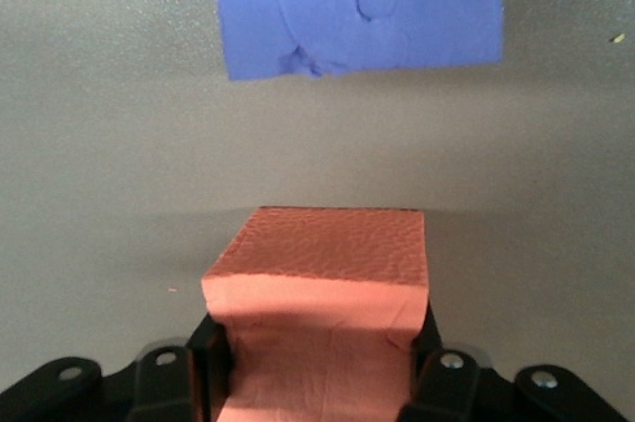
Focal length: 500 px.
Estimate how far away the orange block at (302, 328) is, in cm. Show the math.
True span: about 5.1 cm
Edges: (227, 328), (419, 328)
Span in pixels = 419 - 227 = 192 px
Depth = focal length * true span / span in pixels = 500 * 5.1 / 192 = 13.3 cm
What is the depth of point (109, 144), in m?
0.179
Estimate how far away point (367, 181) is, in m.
0.178
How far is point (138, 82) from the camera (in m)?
0.173
